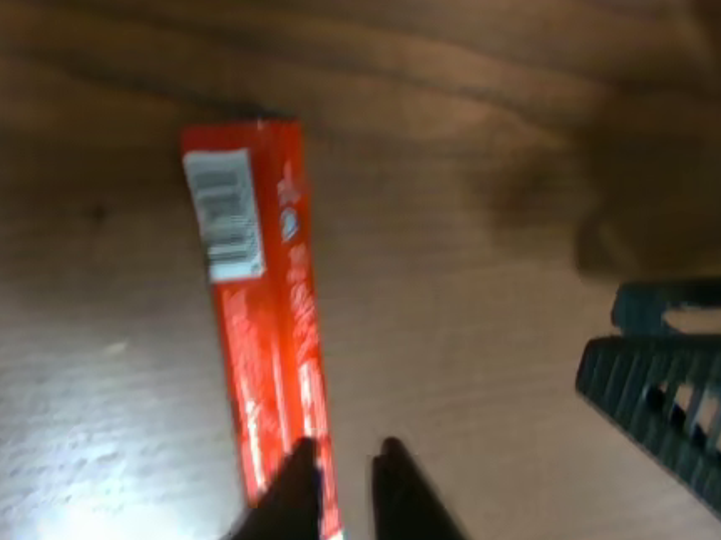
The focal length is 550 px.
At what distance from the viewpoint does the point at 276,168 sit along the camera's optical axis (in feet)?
0.47

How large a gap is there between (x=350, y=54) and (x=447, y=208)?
5.5 centimetres

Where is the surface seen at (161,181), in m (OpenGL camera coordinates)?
(-0.052, 0.023, -0.140)

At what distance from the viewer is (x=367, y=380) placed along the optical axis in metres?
0.17

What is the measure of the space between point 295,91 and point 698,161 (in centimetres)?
16.4

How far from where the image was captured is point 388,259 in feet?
0.55

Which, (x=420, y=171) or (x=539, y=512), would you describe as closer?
(x=420, y=171)

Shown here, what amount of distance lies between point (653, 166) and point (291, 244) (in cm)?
14.6

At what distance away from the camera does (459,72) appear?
0.558 feet

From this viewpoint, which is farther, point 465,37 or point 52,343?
point 465,37

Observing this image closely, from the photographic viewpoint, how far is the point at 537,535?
20.9 centimetres

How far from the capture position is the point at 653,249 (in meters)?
0.21

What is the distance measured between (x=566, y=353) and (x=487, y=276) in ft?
0.15

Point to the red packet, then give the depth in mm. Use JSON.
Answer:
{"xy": [263, 310], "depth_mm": 144}

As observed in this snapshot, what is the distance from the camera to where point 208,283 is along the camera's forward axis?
5.84 inches

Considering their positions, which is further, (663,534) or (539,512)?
(663,534)

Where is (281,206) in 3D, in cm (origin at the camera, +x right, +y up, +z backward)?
(-2.1, 1.7, -14.5)

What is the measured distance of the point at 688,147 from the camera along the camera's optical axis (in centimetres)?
21.3
